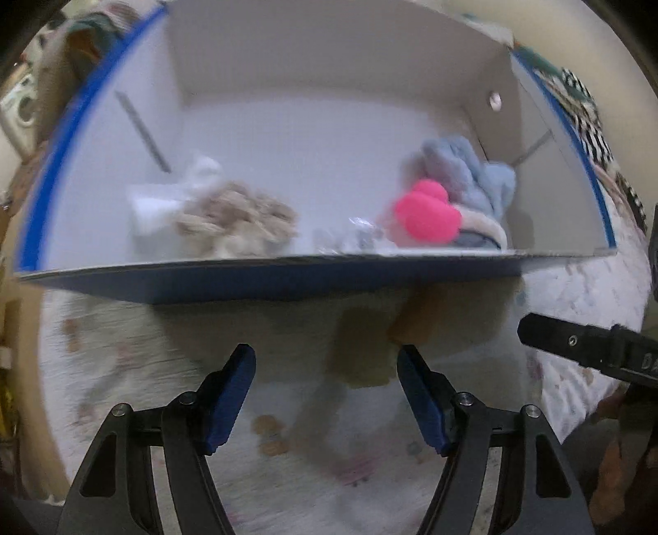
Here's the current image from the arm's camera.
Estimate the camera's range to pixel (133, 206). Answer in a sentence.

Measured from the camera, pixel (133, 206) is 11.4 cm away.

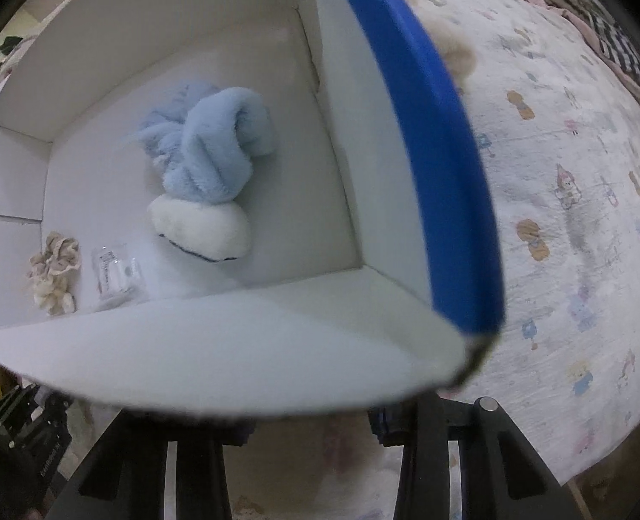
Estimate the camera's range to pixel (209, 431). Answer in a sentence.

Measured from the camera, pixel (209, 431) is 5.4 cm away.

